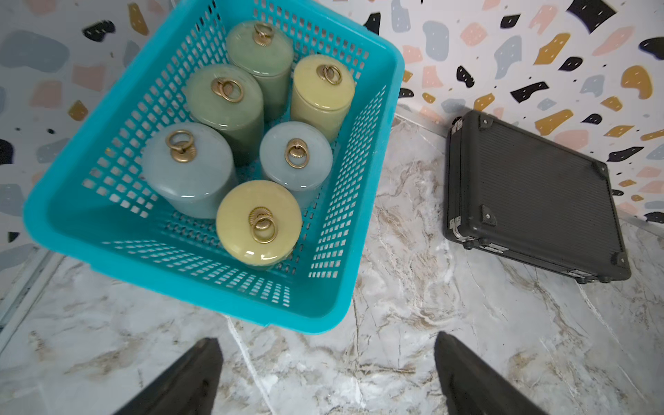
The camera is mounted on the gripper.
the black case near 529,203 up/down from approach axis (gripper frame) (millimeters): down 55
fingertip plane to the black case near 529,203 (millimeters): 256
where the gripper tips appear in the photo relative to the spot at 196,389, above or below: above
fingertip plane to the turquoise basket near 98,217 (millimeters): 128
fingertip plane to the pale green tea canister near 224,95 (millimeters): 204
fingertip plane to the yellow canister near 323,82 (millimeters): 256
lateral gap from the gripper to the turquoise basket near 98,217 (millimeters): left 212
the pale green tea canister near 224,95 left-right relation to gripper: left
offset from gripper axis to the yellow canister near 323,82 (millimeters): left 6, then up 95
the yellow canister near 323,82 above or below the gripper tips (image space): above
